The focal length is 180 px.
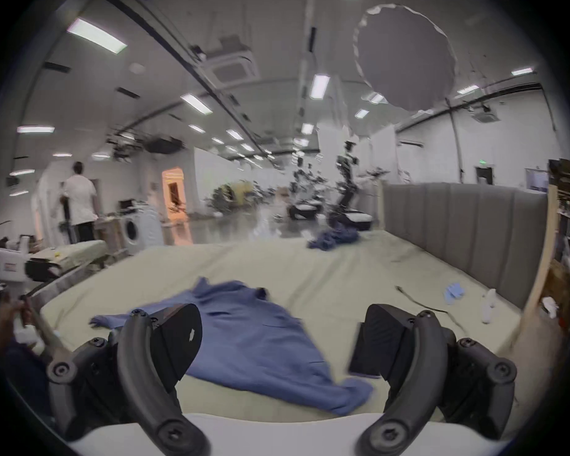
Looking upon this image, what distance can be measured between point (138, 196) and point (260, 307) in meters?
8.776

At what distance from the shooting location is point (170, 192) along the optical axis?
6818 mm

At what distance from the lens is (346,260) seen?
2.671 feet

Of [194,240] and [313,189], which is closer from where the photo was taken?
[194,240]

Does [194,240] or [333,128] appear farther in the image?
[333,128]

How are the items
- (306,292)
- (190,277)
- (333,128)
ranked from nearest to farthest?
(306,292) < (190,277) < (333,128)

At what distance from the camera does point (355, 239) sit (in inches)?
41.31

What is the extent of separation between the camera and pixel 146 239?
239.1 cm

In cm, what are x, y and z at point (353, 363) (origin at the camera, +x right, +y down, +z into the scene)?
(14.5, 28.2, 27.6)

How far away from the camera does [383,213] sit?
116.9cm

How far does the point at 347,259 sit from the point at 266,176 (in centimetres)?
789.4

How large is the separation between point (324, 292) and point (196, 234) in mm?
4096

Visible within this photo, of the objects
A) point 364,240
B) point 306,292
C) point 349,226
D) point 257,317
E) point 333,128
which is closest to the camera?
point 257,317

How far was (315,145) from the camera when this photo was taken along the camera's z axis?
314.53 inches

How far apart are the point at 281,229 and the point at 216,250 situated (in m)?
2.750

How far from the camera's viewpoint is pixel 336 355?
307mm

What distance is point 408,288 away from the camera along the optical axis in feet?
1.622

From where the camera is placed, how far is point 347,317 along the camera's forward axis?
42.8 centimetres

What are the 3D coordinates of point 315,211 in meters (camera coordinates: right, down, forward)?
(0.781, -0.410, 4.381)

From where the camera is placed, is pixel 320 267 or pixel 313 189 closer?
pixel 320 267

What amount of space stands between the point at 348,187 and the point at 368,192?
1.306m

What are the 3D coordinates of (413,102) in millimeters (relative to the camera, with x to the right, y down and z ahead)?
(907, -883, 799)

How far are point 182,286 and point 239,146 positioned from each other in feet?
27.936
